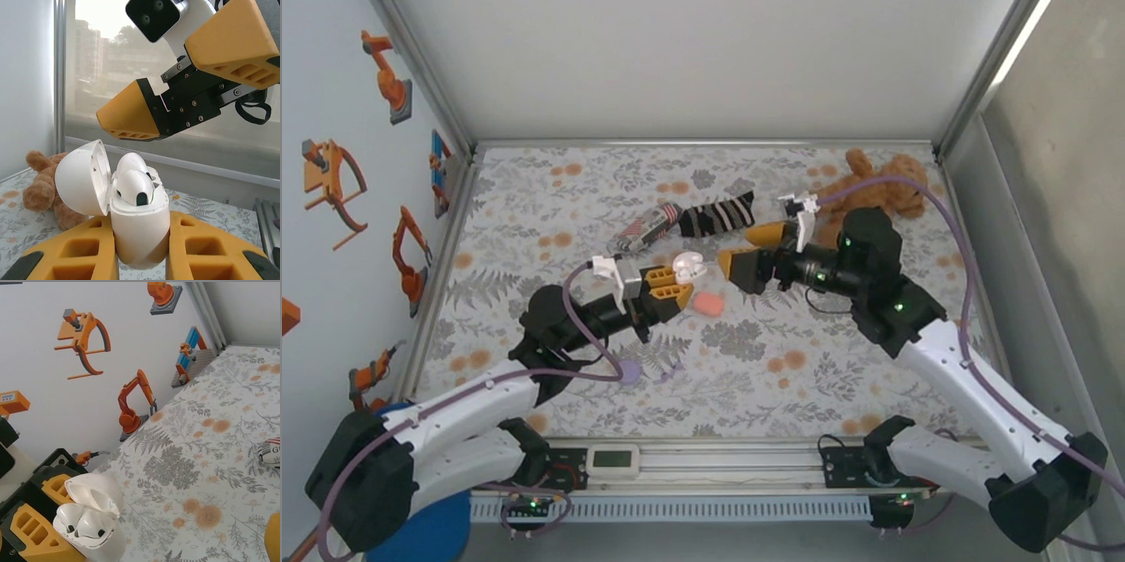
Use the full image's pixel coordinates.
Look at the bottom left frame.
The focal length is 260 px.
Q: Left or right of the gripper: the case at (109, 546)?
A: Left.
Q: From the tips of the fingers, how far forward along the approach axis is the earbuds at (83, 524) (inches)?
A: 1.6 in.
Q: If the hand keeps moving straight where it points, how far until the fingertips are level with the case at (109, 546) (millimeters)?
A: 39 mm.
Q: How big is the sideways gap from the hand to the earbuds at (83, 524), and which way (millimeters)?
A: 28 mm left.
